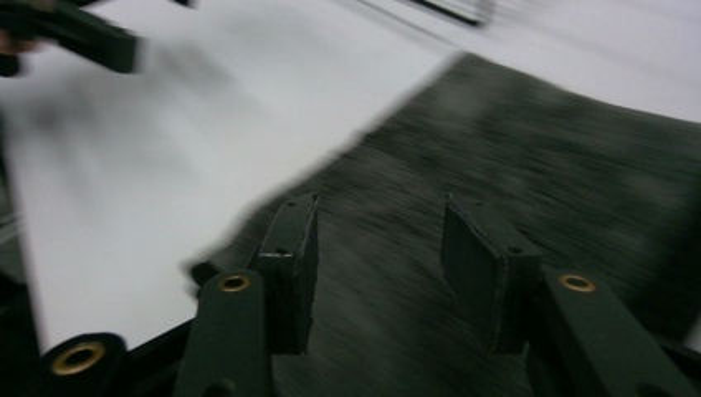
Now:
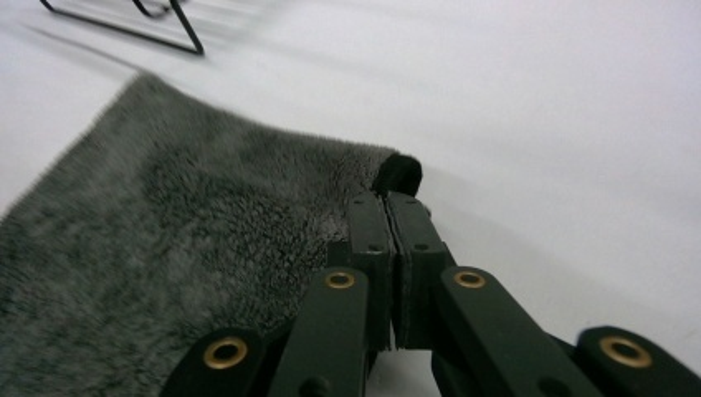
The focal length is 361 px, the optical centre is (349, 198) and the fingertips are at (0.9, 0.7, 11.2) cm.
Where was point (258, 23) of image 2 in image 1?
[532, 7]
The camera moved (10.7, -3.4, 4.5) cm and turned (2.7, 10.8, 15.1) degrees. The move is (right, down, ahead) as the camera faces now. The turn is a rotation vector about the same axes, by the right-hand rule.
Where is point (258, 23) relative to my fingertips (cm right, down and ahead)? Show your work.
In image 1: (532, 7)
Lens distortion: small
Without the rotation = (532, 7) rotated by (-2.7, -10.8, -15.1) degrees = (403, 10)
Disparity in x = 403 - 258 = 145 px
Pixels from centre = 403 - 349 = 54 px
Depth = (focal length * move right - pixels from centre * move ahead) / disparity = (361 * 10.7 - 54 * 4.5) / 145 = (3862.7 - 243) / 145 = 3619.7 / 145 = 25.0 cm
Right of the camera = (x - centre x) * depth / focal length = (258 - 349) * 25.0 / 361 = -6.3 cm
Down from the camera = (y - centre y) * depth / focal length = (23 - 198) * 25.0 / 361 = -12.1 cm
Offset = (right, down, depth) - fingertips = (-6.3, -12.1, 25.0) - (0.9, 0.7, 11.2) = (-7.2, -12.8, 13.8) cm
If I closed now, would that point be between the fingertips? no
